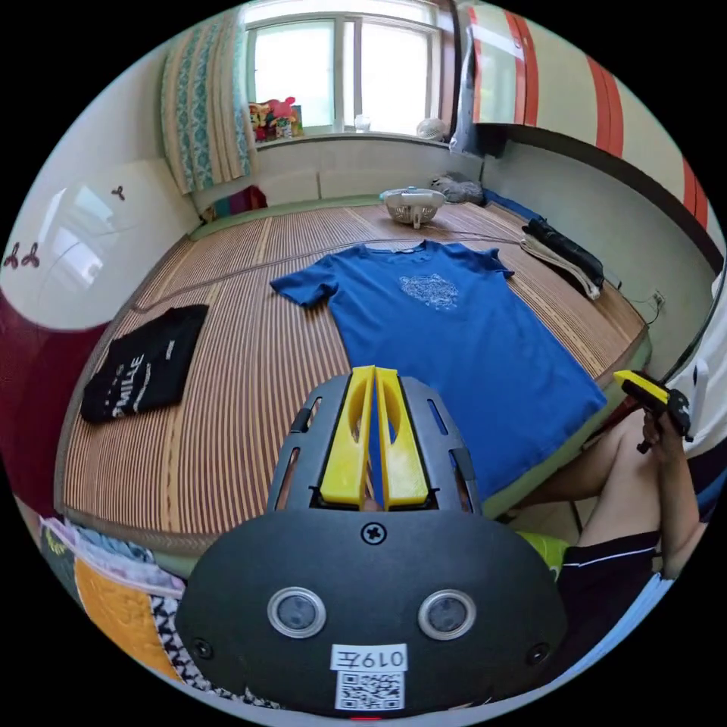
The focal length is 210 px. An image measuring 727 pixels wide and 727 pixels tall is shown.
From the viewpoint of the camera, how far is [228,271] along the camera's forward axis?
958mm

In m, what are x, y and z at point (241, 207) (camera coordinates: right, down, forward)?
(-1.506, -1.939, 1.824)

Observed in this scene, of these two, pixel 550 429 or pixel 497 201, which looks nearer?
pixel 550 429

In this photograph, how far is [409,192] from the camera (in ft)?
3.934

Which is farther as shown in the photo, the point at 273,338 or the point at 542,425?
the point at 273,338

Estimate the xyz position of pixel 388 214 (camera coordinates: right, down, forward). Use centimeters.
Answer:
(17.5, -133.1, 154.3)

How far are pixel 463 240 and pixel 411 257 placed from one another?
23.34 inches

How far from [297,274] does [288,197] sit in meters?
2.143

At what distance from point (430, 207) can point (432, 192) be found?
0.115m

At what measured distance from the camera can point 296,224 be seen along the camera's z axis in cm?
138.5

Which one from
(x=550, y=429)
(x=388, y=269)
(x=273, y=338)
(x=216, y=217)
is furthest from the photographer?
(x=216, y=217)

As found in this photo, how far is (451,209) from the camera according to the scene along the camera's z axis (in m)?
1.755

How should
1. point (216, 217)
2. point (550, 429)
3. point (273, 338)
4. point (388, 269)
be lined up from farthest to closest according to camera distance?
1. point (216, 217)
2. point (388, 269)
3. point (273, 338)
4. point (550, 429)

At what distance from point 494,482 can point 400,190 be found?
69.84 inches

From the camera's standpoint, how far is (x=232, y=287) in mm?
844

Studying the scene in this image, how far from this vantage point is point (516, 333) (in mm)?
623

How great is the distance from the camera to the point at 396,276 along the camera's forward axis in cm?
79.0

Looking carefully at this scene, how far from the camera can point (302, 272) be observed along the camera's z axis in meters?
0.777

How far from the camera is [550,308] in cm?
72.8

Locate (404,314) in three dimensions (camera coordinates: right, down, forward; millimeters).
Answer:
(115, -176, 655)

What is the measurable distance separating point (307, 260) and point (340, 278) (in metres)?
0.331

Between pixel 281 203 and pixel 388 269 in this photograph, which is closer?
pixel 388 269

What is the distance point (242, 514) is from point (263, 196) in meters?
2.931
